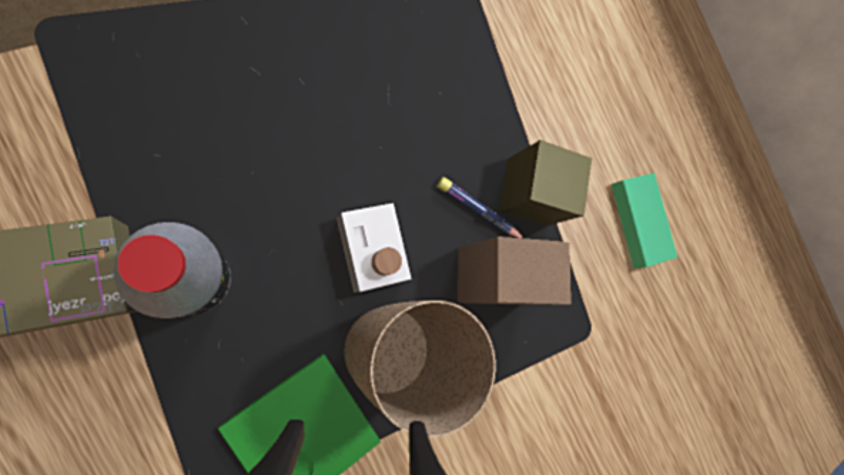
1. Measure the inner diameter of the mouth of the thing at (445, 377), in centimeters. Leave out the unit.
9.0
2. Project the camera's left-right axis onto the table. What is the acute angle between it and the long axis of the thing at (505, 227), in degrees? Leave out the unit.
30
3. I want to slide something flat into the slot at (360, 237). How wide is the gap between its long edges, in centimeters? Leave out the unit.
1.0
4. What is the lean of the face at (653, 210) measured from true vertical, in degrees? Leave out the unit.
90
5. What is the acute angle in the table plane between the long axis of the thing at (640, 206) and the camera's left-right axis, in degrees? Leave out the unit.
75
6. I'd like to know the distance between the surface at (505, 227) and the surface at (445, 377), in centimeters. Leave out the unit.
17.3
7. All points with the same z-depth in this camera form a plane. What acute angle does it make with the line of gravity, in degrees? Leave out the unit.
69
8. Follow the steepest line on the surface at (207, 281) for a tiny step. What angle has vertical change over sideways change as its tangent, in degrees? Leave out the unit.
63
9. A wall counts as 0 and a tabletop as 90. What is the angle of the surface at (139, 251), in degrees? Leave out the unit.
90
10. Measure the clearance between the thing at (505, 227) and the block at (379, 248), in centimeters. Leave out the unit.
5.9
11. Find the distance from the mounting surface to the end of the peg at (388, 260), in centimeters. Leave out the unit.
1.6
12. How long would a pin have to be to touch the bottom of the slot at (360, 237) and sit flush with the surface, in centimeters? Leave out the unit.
0.4
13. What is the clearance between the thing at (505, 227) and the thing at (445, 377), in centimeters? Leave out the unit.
12.5
